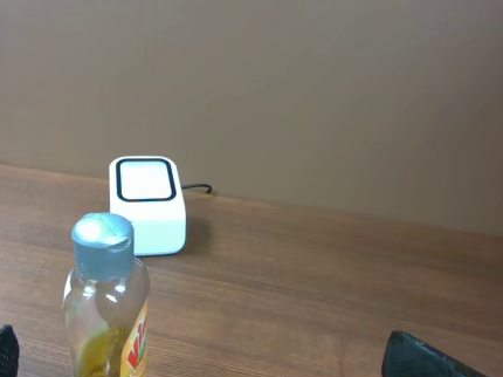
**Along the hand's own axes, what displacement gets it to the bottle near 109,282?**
Left 48 millimetres, then down 44 millimetres, then forward 89 millimetres.

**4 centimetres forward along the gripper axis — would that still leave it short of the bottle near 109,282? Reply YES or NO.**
YES.

